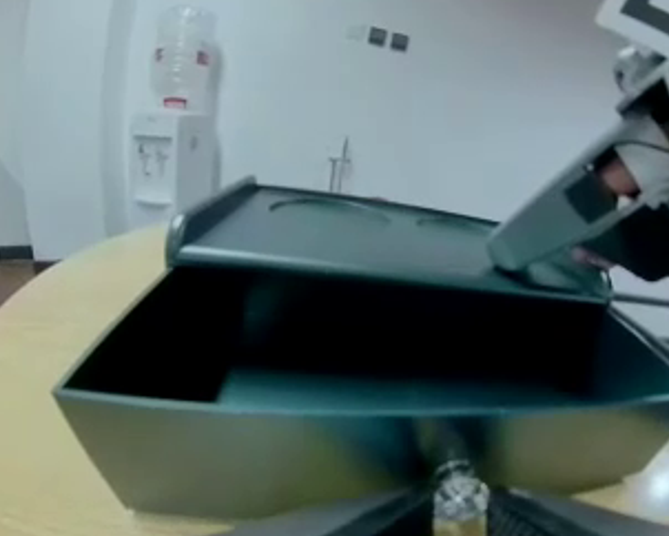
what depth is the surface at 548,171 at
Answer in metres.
The camera sees the surface at 548,171 at a depth of 1.740 metres.
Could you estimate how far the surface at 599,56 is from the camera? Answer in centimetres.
The estimated depth of the surface at 599,56 from the camera is 145.4 centimetres.
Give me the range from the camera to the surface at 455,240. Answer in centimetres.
The surface at 455,240 appears at a camera distance of 19.8 centimetres.
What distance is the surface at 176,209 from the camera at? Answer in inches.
From the lens, the surface at 176,209 is about 58.7 inches away.
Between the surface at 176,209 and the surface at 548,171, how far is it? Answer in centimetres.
distance from the surface at 548,171 to the surface at 176,209 is roughly 196.6 centimetres
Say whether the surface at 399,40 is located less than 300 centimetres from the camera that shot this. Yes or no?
Yes
